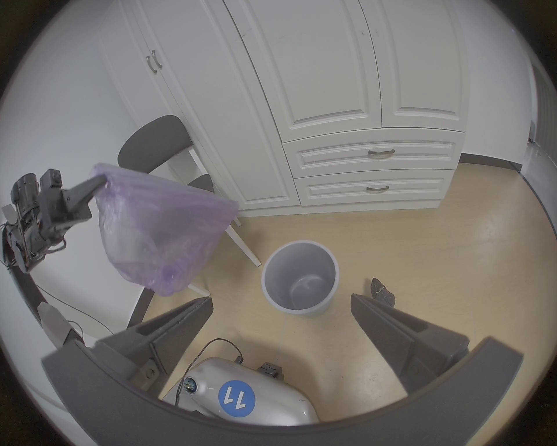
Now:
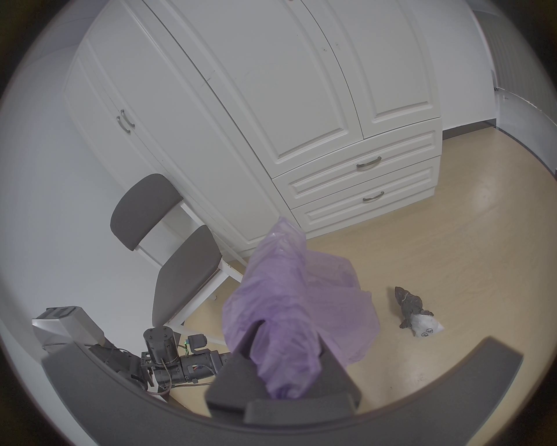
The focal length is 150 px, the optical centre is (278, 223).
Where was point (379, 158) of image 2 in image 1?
[393, 151]
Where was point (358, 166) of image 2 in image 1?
[369, 153]
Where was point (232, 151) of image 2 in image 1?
[250, 107]
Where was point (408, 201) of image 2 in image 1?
[410, 205]
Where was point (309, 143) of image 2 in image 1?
[327, 117]
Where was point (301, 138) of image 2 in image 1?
[320, 110]
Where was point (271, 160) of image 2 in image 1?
[285, 124]
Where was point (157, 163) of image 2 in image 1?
[175, 106]
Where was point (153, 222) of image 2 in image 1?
[159, 161]
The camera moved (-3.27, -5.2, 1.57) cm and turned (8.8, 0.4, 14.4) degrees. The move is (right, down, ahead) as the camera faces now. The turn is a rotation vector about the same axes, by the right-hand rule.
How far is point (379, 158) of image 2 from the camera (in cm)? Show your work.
In image 1: (393, 151)
Lens distortion: too large to triangulate
Depth ≈ 50.3 cm
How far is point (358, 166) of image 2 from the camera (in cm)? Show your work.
In image 1: (369, 153)
Lens distortion: too large to triangulate
Depth ≈ 54.2 cm
